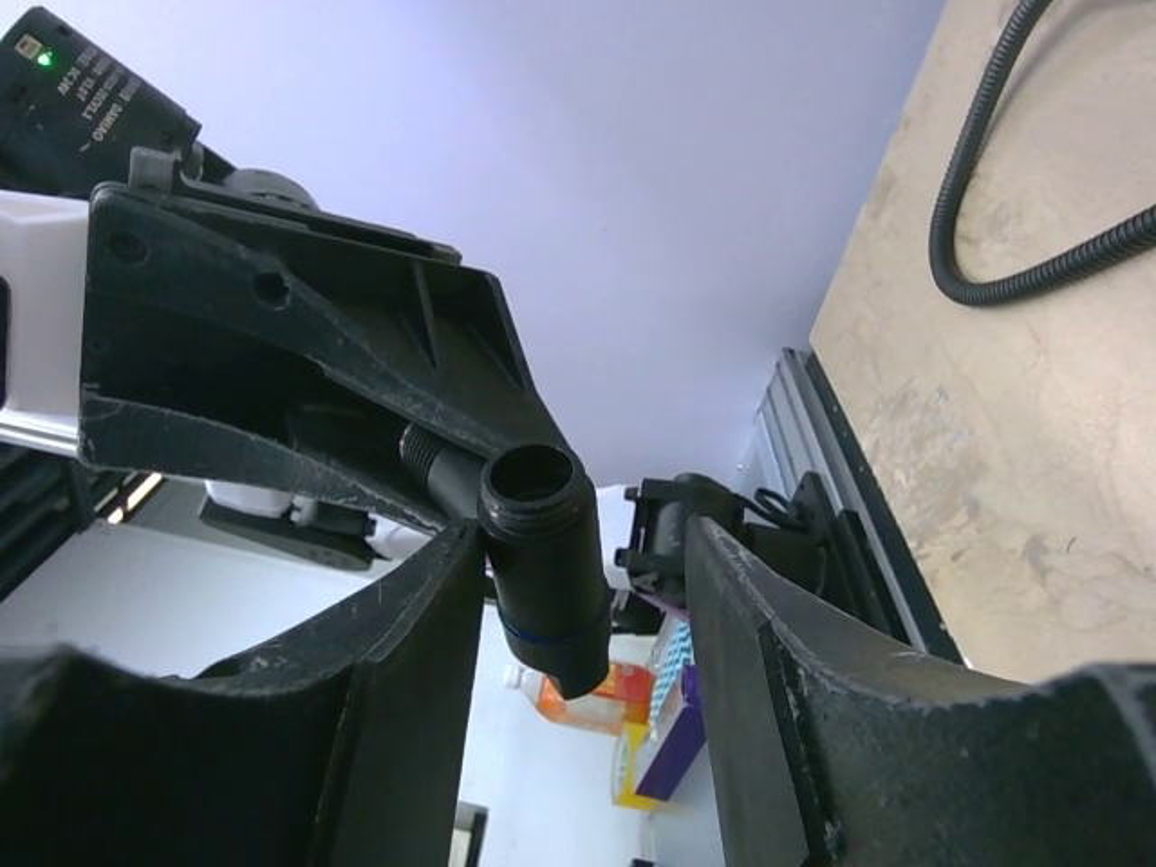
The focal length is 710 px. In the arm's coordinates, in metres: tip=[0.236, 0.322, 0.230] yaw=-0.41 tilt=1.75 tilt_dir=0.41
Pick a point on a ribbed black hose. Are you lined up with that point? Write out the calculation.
Ribbed black hose: pixel (1129, 235)
Going straight down, the gripper lands at: (595, 532)
Gap right in the picture ≈ 0.142 m
Gap up in the picture ≈ 0.152 m
Picture right, in the arm's axes = (cos(yaw), sin(yaw)) = (cos(-0.41), sin(-0.41)) = (0.917, -0.399)
Picture up, in the arm's axes = (-sin(yaw), cos(yaw)) = (0.399, 0.917)
Move = gap right × picture right + gap up × picture up = 0.142 × (0.917, -0.399) + 0.152 × (0.399, 0.917) = (0.191, 0.083) m
Goal = tip + move = (0.236, 0.322) + (0.191, 0.083) = (0.427, 0.405) m
Length of the move = √(0.191² + 0.083²) = 0.208 m
Lined up (within 0.02 m)? 0.208 ≥ 0.02, so no
